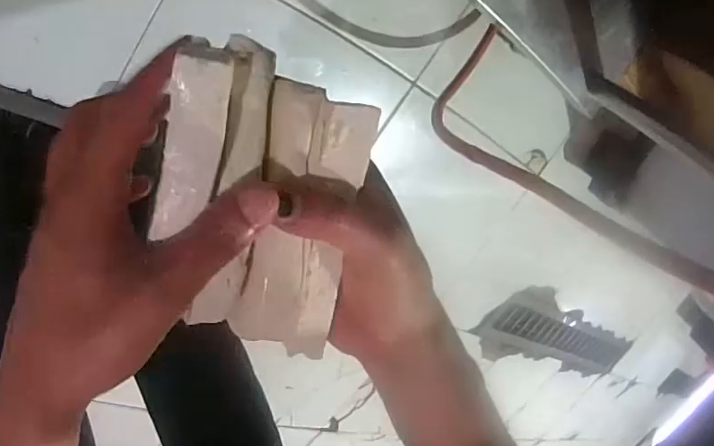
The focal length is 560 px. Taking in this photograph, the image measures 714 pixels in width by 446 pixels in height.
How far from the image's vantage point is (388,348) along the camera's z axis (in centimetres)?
28.1

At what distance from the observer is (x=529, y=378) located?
5.466ft

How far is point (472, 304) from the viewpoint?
1300 millimetres

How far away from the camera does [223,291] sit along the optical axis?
0.221 m

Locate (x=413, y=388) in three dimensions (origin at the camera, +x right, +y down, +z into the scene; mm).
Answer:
(32, 88, 287)

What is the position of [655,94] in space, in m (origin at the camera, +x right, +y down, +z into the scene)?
(0.483, -0.208, 0.777)

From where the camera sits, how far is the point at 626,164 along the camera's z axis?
107.2 centimetres

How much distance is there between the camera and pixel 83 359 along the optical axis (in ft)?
0.594

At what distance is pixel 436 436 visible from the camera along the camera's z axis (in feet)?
0.956

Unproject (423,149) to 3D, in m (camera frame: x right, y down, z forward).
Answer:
(0.115, -0.125, 0.935)

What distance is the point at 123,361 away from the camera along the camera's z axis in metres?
0.190

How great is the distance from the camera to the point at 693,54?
0.733 metres
